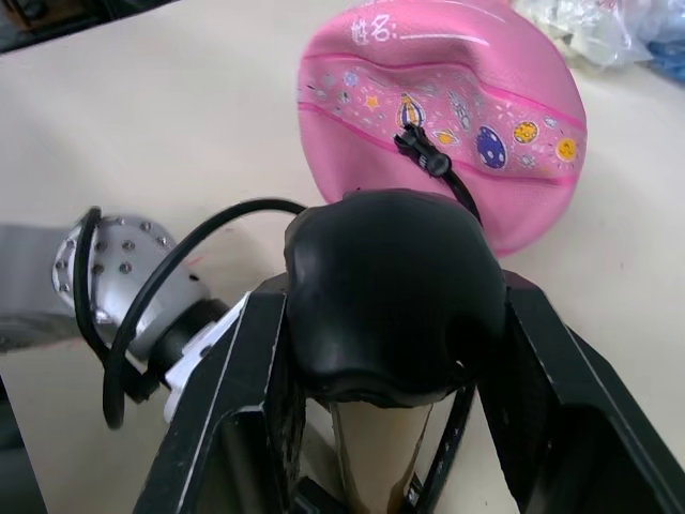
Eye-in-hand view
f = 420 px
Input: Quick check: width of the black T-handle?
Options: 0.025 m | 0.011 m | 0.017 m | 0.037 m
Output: 0.037 m
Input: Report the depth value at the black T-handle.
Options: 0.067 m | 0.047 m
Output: 0.067 m
